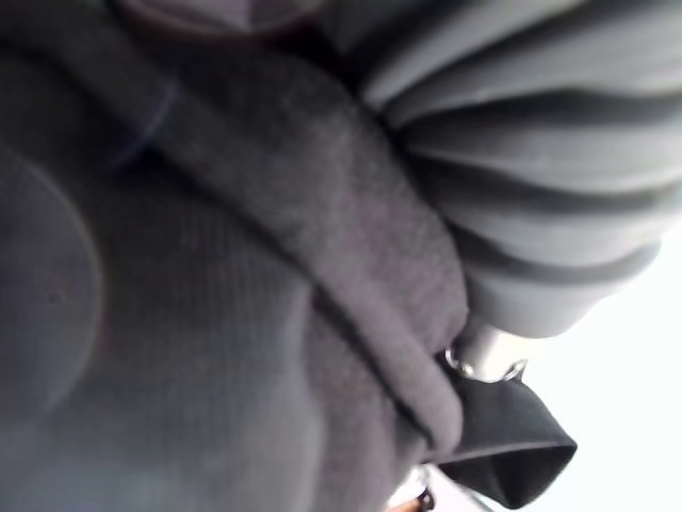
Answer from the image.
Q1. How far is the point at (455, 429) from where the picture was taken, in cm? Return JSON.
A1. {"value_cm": 10.0}

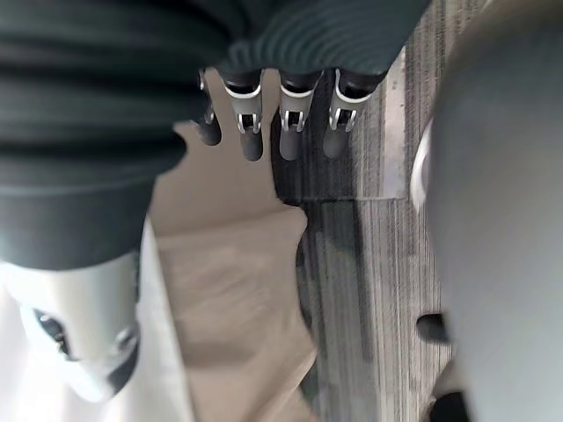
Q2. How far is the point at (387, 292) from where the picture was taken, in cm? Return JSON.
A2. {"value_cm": 62.7}

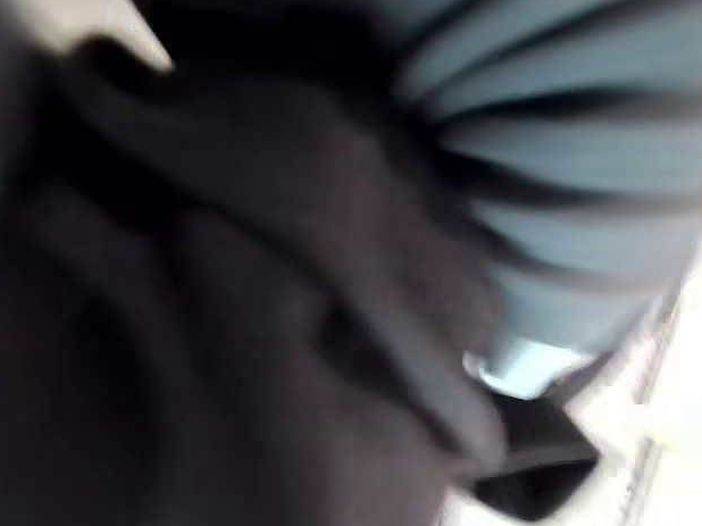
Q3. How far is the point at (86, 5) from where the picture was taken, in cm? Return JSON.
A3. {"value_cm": 16.4}

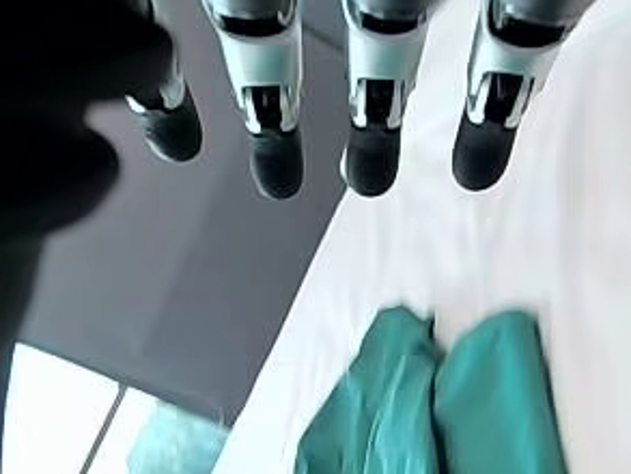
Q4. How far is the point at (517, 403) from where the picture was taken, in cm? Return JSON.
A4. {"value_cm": 33.9}

